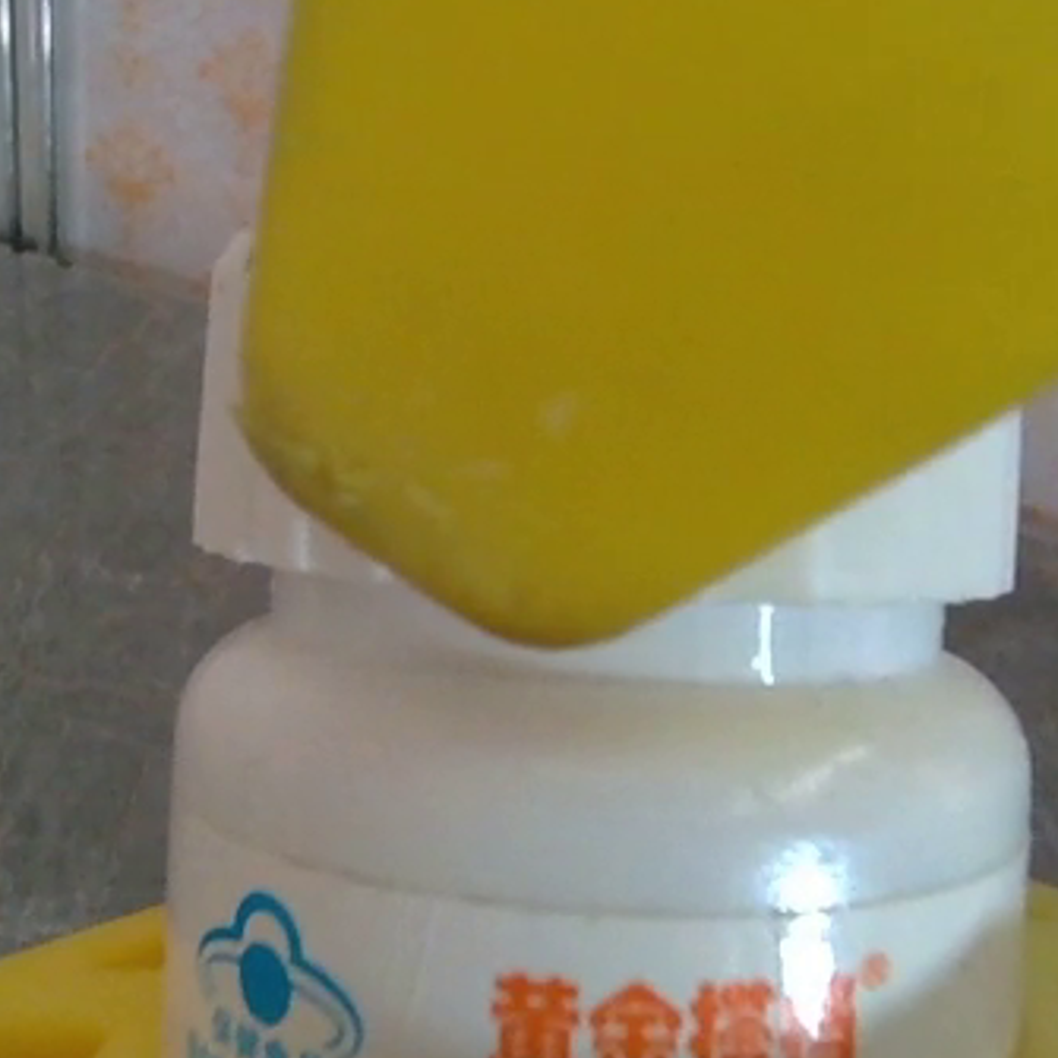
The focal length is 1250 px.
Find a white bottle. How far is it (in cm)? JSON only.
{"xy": [630, 926], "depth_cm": 5.2}
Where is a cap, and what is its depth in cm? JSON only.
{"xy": [933, 538], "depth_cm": 5.9}
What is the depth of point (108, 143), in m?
0.69
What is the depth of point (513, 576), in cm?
4.8
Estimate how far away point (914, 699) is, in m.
0.06
